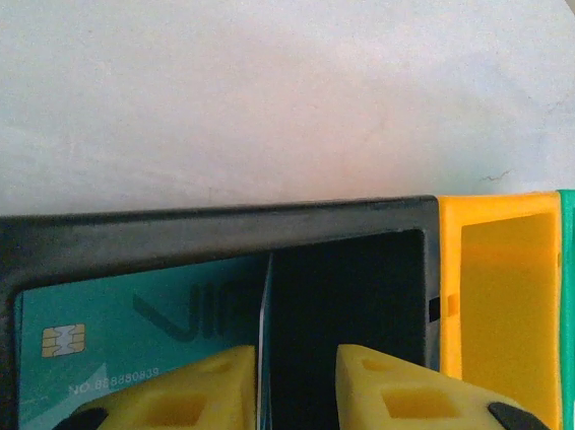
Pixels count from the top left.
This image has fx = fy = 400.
To bring the tool in line with the teal card at (93,338), nudge it left.
Measured along the approach axis, the fingertips are short of the teal card at (93,338) by 1 in.
